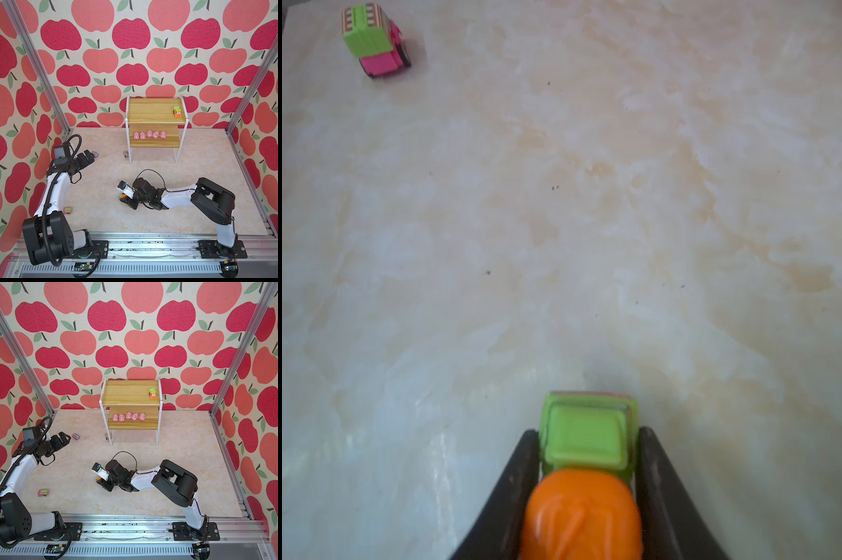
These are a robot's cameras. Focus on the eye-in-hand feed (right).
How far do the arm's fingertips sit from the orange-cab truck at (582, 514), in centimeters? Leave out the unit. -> 3.2
